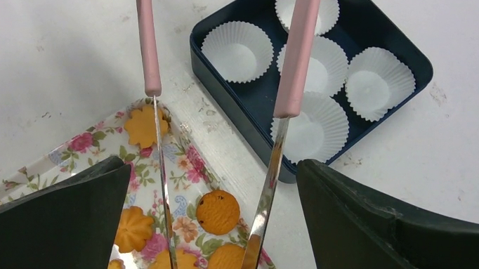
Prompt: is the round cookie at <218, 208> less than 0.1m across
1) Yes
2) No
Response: 1) Yes

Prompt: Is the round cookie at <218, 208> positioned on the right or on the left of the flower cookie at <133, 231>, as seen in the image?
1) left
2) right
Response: 2) right

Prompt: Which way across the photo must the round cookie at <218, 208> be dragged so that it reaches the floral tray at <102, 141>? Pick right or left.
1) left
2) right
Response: 1) left

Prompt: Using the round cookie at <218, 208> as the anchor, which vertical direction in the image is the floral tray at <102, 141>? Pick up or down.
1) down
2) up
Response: 2) up

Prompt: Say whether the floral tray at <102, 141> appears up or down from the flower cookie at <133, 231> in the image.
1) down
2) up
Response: 2) up

